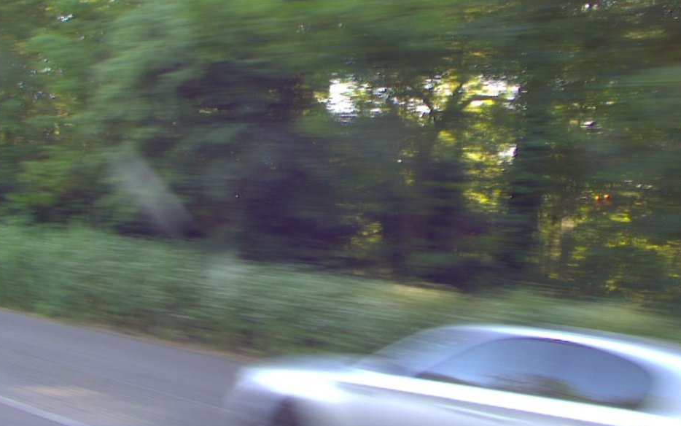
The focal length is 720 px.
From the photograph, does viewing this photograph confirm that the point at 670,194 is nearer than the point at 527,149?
Yes

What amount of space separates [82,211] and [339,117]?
10.1m

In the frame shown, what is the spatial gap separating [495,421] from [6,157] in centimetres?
2122

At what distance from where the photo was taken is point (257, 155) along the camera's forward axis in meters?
11.7

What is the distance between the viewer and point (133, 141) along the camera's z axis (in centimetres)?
1228

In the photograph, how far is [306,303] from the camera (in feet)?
35.8

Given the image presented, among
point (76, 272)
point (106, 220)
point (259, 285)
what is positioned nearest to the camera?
point (259, 285)

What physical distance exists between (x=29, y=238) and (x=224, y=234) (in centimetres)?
640

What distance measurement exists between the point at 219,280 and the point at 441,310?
3.80 meters

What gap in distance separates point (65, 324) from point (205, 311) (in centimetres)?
276

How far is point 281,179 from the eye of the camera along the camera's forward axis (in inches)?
453

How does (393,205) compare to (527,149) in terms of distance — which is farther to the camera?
(527,149)

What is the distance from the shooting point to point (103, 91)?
13045mm

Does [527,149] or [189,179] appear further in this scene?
[527,149]

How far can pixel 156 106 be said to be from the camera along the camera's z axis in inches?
507

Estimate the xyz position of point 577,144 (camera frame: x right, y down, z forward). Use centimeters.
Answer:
(320, -89, 1009)

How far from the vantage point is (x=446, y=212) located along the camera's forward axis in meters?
15.0

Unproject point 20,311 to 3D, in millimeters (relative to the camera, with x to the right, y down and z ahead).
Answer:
(-6127, 1800, 13393)

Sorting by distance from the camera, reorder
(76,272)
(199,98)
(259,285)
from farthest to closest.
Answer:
(76,272), (199,98), (259,285)

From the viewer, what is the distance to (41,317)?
12.8 meters

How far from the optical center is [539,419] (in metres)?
4.46

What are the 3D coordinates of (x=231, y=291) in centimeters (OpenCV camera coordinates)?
(-174, 119, 1127)

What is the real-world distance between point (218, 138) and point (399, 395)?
702 centimetres
